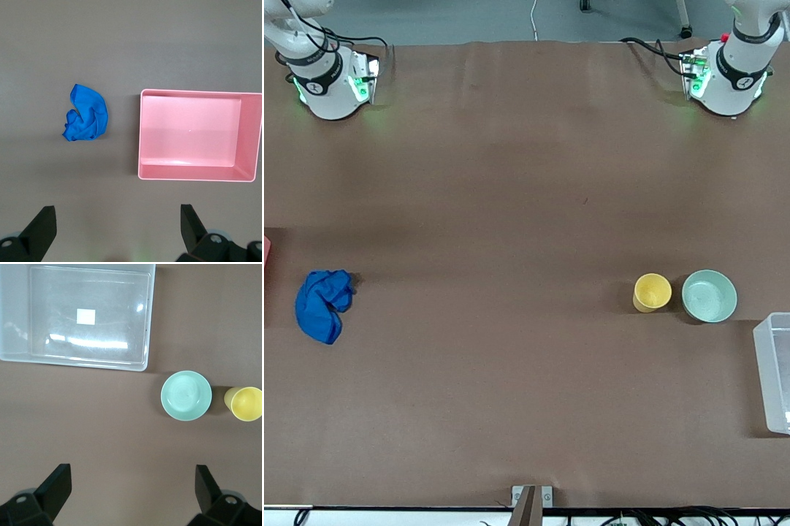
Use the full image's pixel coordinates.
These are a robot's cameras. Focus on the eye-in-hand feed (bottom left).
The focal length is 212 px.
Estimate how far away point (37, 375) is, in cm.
54.7
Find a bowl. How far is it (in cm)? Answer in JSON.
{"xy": [186, 395], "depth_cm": 54.2}
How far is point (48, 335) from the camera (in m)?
0.530
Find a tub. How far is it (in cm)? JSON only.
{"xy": [105, 319], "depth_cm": 51.8}
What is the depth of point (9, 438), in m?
0.580
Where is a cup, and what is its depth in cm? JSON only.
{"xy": [248, 403], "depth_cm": 50.9}
